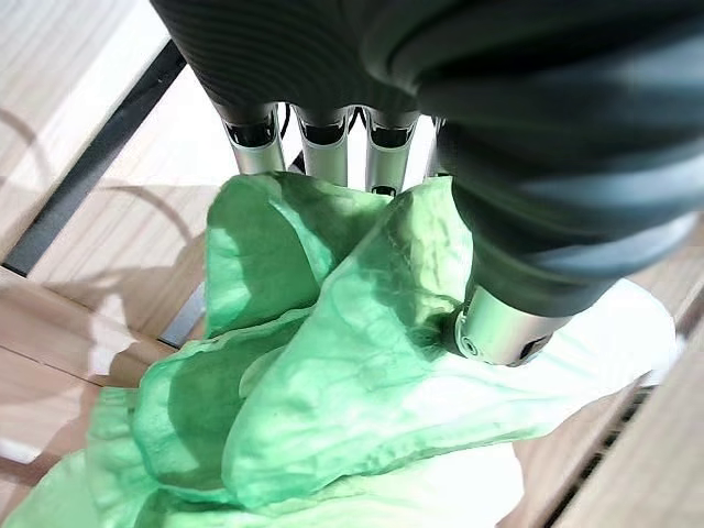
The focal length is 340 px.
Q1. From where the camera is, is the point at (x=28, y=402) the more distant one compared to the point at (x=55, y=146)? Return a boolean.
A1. False

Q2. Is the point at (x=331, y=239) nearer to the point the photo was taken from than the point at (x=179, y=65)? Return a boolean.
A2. True

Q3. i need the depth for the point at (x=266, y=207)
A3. 12.2 cm.

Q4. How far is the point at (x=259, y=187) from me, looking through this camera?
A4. 12.1 cm.

